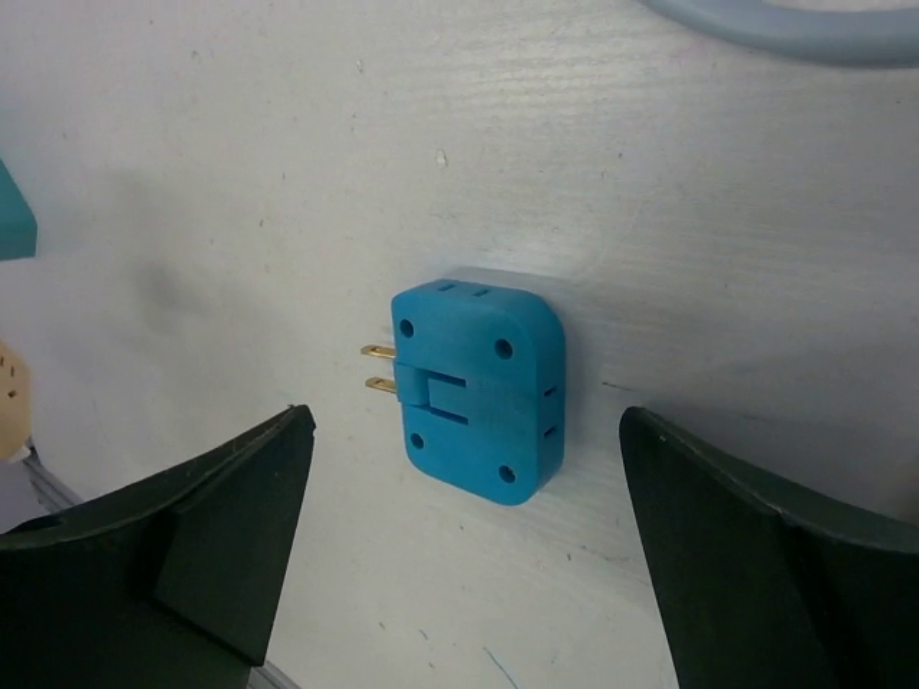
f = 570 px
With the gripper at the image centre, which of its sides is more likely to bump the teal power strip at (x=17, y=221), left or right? left
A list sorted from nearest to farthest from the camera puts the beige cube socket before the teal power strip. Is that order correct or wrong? correct
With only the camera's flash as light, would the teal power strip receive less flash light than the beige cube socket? yes
